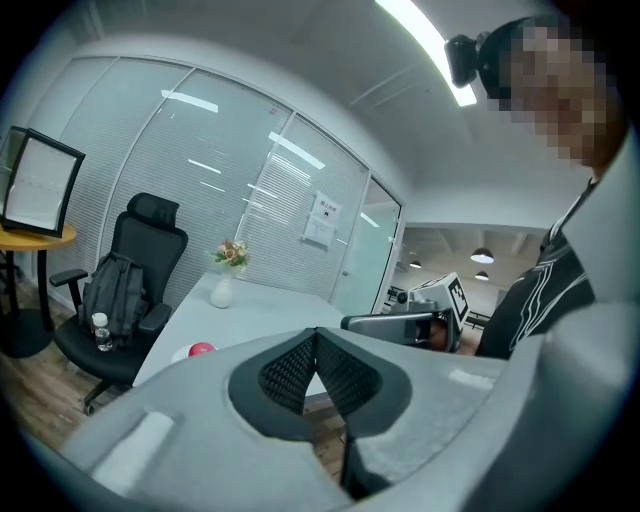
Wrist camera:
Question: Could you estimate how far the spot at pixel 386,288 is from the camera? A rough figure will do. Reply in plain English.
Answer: Somewhere near 2.2 m.

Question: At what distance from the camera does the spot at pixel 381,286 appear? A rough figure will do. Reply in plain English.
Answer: I'd estimate 2.2 m.

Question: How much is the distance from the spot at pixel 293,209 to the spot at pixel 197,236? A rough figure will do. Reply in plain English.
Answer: Around 0.8 m, point to point.

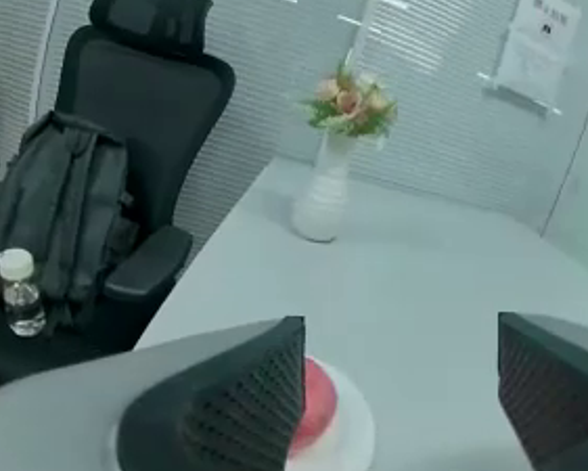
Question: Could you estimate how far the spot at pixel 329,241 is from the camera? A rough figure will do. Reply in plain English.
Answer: Somewhere near 0.6 m.

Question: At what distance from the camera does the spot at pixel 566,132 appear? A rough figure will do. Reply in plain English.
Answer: I'd estimate 1.0 m.

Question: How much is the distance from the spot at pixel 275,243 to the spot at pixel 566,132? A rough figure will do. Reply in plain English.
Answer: Around 1.3 m, point to point.

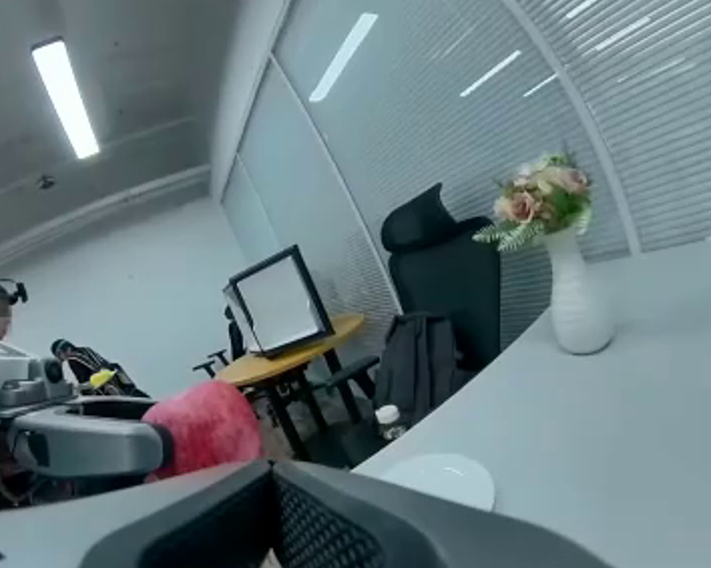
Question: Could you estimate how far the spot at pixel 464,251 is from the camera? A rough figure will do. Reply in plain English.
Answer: Somewhere near 1.0 m.

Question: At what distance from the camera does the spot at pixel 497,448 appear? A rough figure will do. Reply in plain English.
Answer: I'd estimate 0.4 m.

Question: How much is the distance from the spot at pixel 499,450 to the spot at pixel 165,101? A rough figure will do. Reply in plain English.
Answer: Around 4.2 m, point to point.

